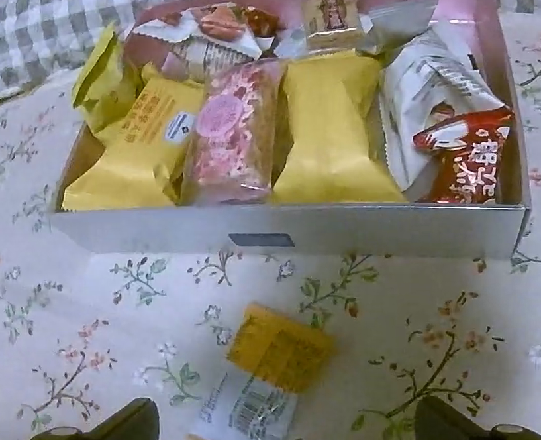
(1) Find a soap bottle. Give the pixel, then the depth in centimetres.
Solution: Not in the image.
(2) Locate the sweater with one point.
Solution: No sweater in view.
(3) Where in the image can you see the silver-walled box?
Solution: (x=291, y=230)
